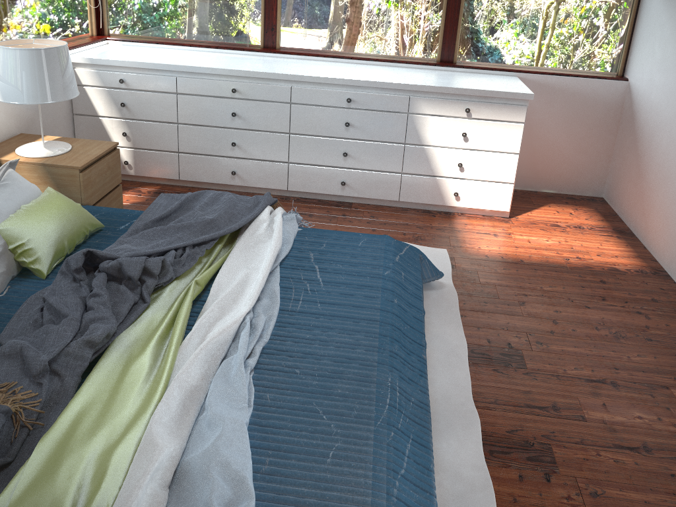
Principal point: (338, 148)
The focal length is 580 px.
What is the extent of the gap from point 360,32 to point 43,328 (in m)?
3.08

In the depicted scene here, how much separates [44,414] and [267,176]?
2.45 meters

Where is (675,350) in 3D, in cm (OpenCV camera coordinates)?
(156, 93, 266)

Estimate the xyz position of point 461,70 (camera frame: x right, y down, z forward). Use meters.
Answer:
(0.91, -0.58, 4.23)

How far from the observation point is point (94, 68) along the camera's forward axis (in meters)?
3.91

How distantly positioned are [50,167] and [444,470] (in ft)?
7.74

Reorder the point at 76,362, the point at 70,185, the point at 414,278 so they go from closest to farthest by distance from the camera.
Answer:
1. the point at 76,362
2. the point at 414,278
3. the point at 70,185

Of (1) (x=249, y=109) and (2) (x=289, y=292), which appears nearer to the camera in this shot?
(2) (x=289, y=292)

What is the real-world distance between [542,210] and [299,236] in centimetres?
207

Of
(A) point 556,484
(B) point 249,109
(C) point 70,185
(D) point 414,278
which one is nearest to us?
(A) point 556,484

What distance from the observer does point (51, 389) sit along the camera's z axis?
170cm

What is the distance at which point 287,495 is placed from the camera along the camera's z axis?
149 cm

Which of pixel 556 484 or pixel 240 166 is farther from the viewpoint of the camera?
pixel 240 166

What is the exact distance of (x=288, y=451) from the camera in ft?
5.32

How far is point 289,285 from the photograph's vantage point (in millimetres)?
2432

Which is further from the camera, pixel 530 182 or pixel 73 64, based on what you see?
pixel 530 182

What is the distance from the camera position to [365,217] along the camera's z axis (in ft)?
12.5

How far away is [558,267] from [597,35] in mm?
1824

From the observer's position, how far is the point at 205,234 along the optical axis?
256cm

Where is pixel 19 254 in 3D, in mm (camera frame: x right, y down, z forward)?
(-1295, 429, 2343)

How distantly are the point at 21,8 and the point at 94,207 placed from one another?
148 cm

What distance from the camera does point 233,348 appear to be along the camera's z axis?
6.44ft

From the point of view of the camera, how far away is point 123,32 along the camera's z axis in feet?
14.9
